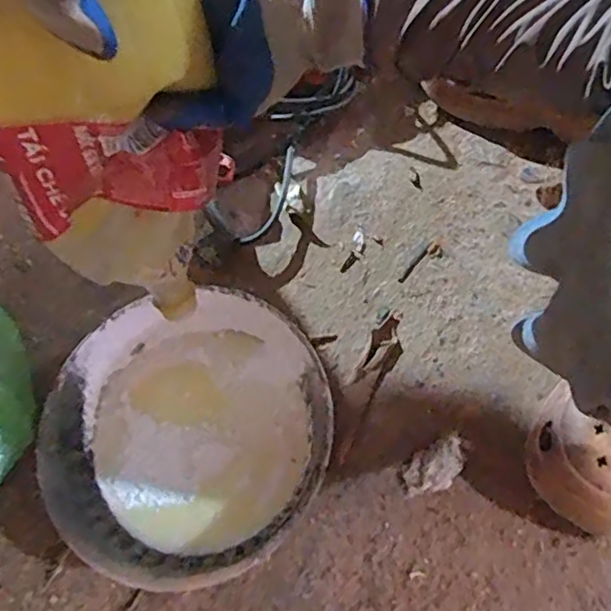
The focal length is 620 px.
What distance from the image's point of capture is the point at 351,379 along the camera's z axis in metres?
0.54

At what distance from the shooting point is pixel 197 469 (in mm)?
505

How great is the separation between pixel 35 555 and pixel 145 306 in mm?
210

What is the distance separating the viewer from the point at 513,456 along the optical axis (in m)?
0.50

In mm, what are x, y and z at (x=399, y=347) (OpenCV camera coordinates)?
(84, 36, 551)

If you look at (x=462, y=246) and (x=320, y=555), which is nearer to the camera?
(x=320, y=555)

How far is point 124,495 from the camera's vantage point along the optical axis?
0.50 metres

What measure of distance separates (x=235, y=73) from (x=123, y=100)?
0.07 meters

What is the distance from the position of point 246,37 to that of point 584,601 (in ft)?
1.49

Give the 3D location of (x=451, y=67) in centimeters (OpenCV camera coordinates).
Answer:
(8.1, -13.1, 32.7)

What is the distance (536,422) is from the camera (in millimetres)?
509

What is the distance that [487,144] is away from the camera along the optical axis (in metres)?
0.63

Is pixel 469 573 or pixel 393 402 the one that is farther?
pixel 393 402

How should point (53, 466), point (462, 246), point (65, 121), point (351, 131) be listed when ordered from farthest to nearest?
1. point (351, 131)
2. point (462, 246)
3. point (53, 466)
4. point (65, 121)

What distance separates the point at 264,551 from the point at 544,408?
0.825 ft

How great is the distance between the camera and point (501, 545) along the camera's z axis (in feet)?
1.58

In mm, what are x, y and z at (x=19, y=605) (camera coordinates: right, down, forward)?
(-214, 225, 507)

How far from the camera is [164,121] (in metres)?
0.36

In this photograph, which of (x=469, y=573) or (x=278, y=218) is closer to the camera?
(x=469, y=573)

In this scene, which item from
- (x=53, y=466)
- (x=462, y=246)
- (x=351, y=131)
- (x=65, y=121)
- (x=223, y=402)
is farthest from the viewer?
(x=351, y=131)

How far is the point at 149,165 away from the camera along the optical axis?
383mm

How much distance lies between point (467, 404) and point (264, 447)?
0.17m

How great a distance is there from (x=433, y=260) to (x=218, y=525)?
29.3 cm
